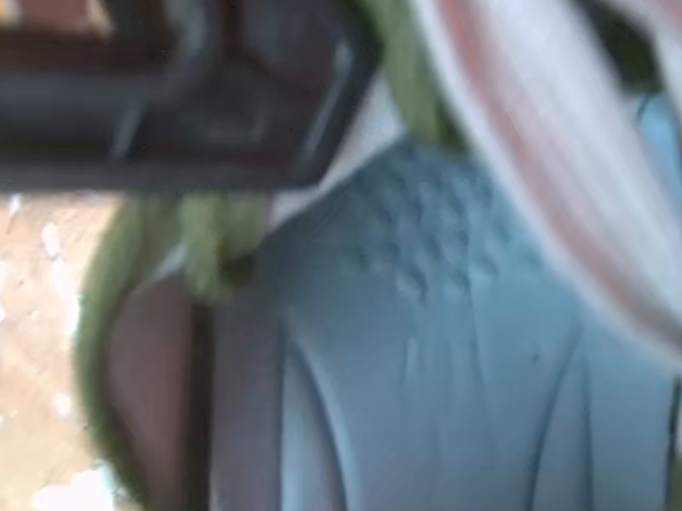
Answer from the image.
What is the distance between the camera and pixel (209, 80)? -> About 59 millimeters
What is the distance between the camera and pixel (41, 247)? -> About 168 millimeters
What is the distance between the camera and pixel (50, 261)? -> About 168 millimeters
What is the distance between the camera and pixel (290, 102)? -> About 63 millimeters
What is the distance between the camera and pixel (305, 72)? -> About 62 millimeters
